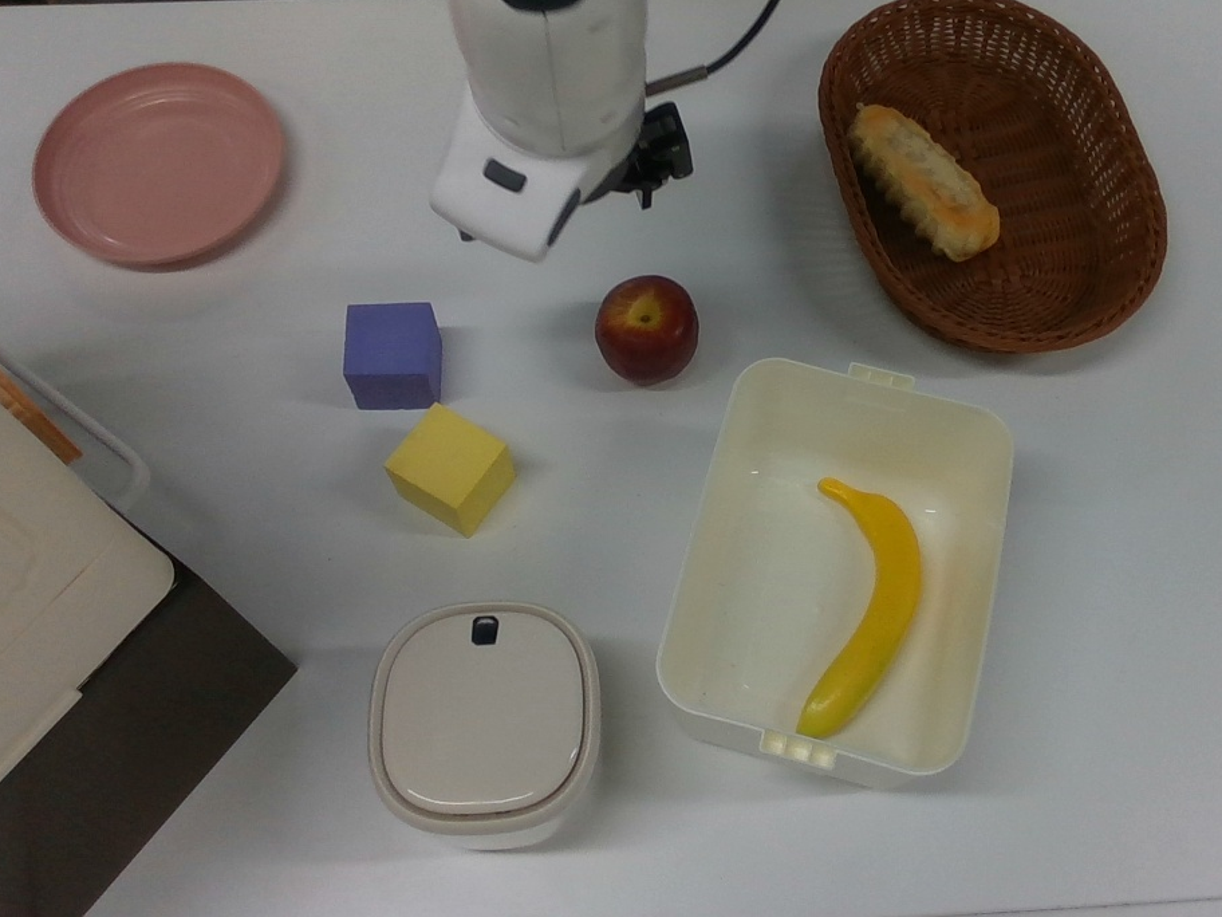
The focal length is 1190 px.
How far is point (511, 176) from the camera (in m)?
0.59
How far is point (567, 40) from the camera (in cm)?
48.1
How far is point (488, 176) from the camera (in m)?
0.59
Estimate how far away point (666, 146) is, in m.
0.71
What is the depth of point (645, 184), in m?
0.74
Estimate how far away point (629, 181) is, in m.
0.73
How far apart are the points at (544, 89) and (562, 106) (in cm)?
2.0
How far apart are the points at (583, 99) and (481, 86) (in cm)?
6.1
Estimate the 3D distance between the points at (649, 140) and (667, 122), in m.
0.01
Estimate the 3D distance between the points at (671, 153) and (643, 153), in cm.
4.4
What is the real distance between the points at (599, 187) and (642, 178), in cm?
8.0
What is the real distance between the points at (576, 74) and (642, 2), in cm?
4.1
